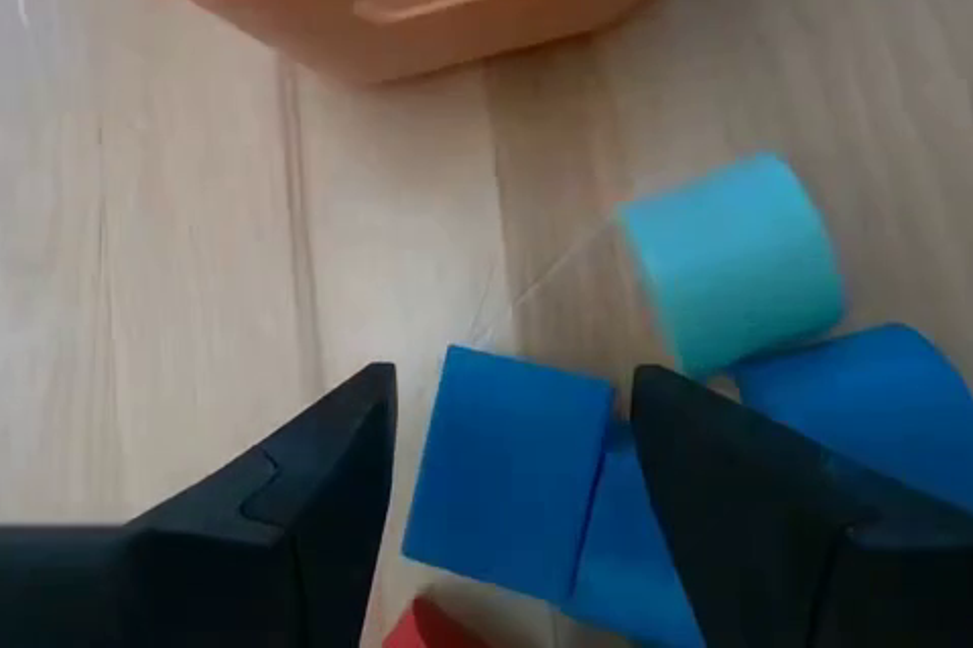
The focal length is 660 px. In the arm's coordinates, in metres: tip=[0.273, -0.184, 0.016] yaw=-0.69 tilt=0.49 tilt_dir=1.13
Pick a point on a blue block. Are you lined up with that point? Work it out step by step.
Blue block: pixel (508, 466)
Where the gripper would land: (513, 402)
Offset right in the picture ≈ -0.002 m
Offset up in the picture ≈ -0.010 m
Picture right, in the arm's axes = (cos(yaw), sin(yaw)) = (cos(-0.69), sin(-0.69)) = (0.771, -0.637)
Picture up, in the arm's axes = (-sin(yaw), cos(yaw)) = (0.637, 0.771)
Move = offset right · picture right + offset up · picture up = -0.002 · (0.771, -0.637) + (-0.010) · (0.637, 0.771) = (-0.008, -0.006) m
Target = tip + move = (0.273, -0.184) + (-0.008, -0.006) = (0.265, -0.190) m
Length of the move = √((-0.008)² + (-0.006)²) = 0.010 m
Lined up (within 0.02 m)? 0.010 < 0.02, so yes
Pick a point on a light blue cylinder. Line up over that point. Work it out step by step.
Light blue cylinder: pixel (732, 267)
Where the gripper would land: (513, 402)
Offset right in the picture ≈ 0.038 m
Offset up in the picture ≈ 0.023 m
Picture right, in the arm's axes = (cos(yaw), sin(yaw)) = (cos(-0.69), sin(-0.69)) = (0.771, -0.637)
Picture up, in the arm's axes = (-sin(yaw), cos(yaw)) = (0.637, 0.771)
Move = offset right · picture right + offset up · picture up = 0.038 · (0.771, -0.637) + 0.023 · (0.637, 0.771) = (0.044, -0.006) m
Target = tip + move = (0.273, -0.184) + (0.044, -0.006) = (0.317, -0.190) m
Length of the move = √(0.044² + (-0.006)²) = 0.044 m
Lined up before the move (within 0.02 m)? 0.044 ≥ 0.02, so no
